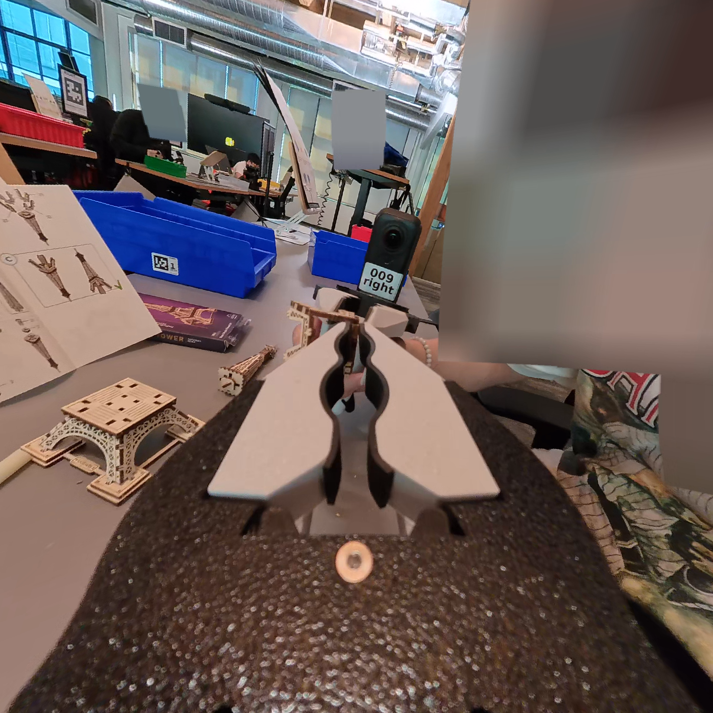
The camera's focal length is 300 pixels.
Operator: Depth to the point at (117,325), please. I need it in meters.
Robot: 0.315 m
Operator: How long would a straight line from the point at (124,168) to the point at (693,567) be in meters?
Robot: 4.054 m
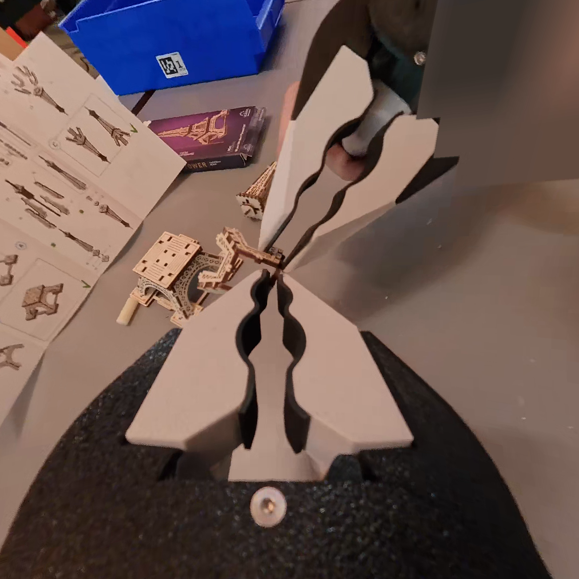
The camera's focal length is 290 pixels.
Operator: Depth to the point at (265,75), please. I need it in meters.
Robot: 0.441 m
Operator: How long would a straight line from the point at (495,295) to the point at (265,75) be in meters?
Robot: 0.424 m
